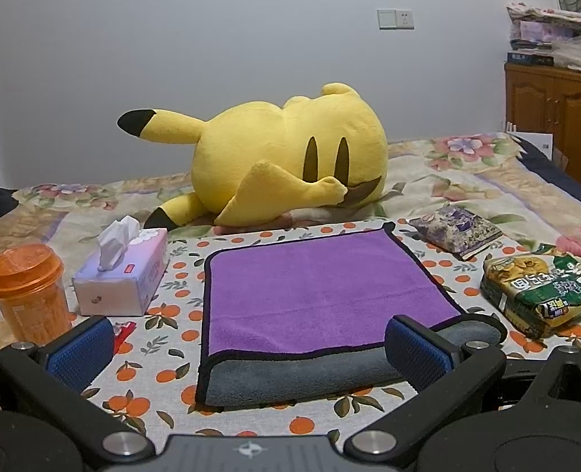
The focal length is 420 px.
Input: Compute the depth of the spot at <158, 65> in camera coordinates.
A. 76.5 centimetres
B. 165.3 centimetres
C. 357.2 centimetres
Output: B
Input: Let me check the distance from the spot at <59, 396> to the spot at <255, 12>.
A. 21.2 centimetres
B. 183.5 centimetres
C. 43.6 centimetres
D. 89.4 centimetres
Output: B
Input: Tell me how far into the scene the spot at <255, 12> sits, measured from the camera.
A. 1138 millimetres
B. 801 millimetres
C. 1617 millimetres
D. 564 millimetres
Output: C
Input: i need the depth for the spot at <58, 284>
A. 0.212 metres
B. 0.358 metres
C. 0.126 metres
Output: B
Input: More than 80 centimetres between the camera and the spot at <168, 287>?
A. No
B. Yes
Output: A
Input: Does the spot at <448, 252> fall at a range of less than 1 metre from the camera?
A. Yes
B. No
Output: A
